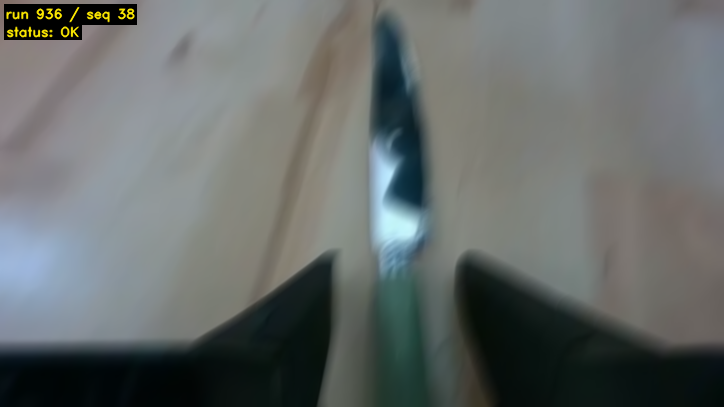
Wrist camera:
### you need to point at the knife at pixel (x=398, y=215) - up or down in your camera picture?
up

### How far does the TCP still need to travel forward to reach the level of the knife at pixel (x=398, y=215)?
approximately 11 millimeters

